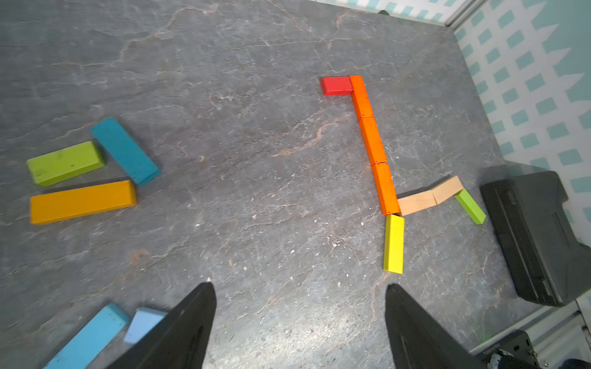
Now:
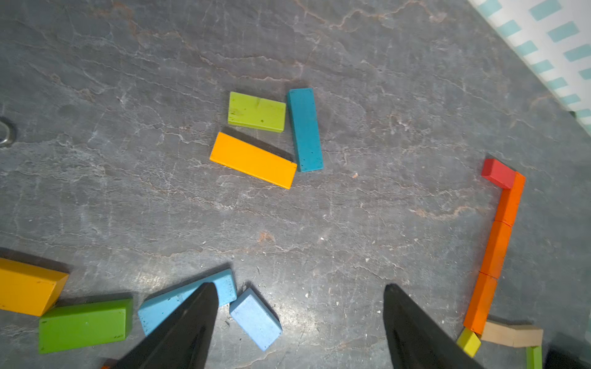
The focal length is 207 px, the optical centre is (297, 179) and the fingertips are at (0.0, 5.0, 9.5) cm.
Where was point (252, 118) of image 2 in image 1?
[60, 169]
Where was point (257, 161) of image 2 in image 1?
[85, 199]
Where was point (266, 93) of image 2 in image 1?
[73, 143]
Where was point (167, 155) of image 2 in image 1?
out of view
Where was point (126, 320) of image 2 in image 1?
out of view
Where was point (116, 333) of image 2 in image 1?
out of view
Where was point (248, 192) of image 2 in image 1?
[98, 229]
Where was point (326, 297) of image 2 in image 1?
[230, 269]
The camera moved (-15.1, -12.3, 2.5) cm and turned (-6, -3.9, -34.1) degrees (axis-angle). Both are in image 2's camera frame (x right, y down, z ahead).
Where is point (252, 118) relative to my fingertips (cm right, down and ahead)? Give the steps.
In image 1: (60, 169)
Lens distortion: small
With the camera's turn undone = (60, 169) rotated by (6, 3.9, 34.1) degrees = (131, 25)
Parallax in x = 131 - 252 = -121 px
Pixels from centre = 131 - 297 = -166 px
Depth = (focal length * move right - pixels from centre * move ahead) / parallax = (207 * (-15.1) - (-166) * 2.5) / (-121) = (-3125.7 - (-415)) / (-121) = -2710.7 / (-121) = 22.4 cm
Right of the camera ≈ -5.0 cm
Down from the camera ≈ -6.2 cm
From the fingertips = (right, down, depth) - fingertips = (-5.0, -6.2, 22.4) - (0.0, 5.0, 9.5) = (-5.0, -11.2, 12.9) cm
Between the fingers? no
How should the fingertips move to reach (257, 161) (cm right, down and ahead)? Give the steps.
In image 1: (85, 199)
Lens distortion: small
With the camera's turn undone = (85, 199) rotated by (6, 3.9, 34.1) degrees = (136, 64)
Parallax in x = 136 - 257 = -121 px
Pixels from centre = 136 - 297 = -161 px
Depth = (focal length * move right - pixels from centre * move ahead) / parallax = (207 * (-15.1) - (-161) * 2.5) / (-121) = (-3125.7 - (-402.5)) / (-121) = -2723.2 / (-121) = 22.5 cm
Right of the camera ≈ -4.4 cm
Down from the camera ≈ -1.8 cm
From the fingertips = (right, down, depth) - fingertips = (-4.4, -1.8, 22.5) - (0.0, 5.0, 9.5) = (-4.4, -6.8, 13.0) cm
Between the fingers? no
